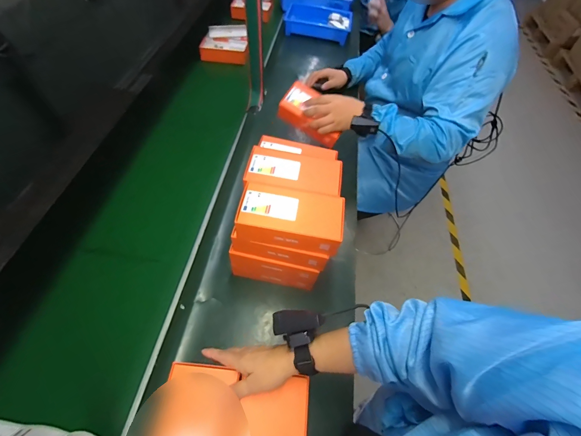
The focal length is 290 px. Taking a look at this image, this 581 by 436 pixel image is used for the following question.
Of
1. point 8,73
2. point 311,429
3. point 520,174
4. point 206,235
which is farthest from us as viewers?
point 520,174

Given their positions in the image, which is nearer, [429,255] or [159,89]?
[159,89]

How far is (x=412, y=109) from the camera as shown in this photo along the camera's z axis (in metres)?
0.849

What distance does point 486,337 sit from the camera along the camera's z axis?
243 millimetres

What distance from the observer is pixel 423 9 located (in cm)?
83.4

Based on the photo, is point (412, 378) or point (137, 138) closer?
point (412, 378)

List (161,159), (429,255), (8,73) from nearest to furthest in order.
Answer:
(161,159) → (8,73) → (429,255)

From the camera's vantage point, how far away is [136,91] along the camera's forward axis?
106.5 cm

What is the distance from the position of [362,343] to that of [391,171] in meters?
0.798

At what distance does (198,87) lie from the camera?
1147mm

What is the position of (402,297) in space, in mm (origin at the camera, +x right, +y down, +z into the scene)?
(568, 401, 1478)

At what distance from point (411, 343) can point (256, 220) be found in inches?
11.78

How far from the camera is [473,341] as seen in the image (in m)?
0.251

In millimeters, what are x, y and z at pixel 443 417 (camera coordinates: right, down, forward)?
(173, 225, 328)

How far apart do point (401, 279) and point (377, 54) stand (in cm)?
106.4

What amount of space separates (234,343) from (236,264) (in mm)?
161

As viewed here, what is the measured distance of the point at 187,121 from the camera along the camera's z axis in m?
1.022

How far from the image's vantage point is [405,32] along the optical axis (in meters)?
0.867

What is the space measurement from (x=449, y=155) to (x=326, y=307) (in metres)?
0.511

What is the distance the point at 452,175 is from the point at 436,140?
1.350 m

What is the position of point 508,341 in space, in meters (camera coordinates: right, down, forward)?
(0.171, 0.096, 0.228)

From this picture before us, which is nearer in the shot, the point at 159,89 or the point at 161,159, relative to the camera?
the point at 161,159

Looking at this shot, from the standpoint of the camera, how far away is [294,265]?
0.582m
